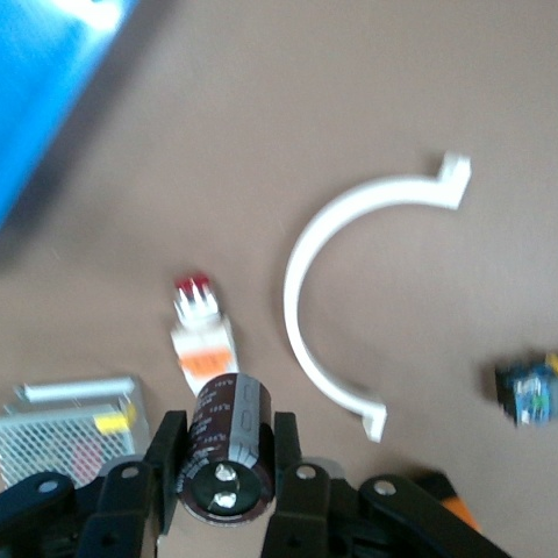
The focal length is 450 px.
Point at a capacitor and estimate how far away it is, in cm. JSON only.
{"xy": [226, 477], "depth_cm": 13.7}
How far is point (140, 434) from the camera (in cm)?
32.9
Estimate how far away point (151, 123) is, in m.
0.295
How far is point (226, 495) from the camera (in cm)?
13.7
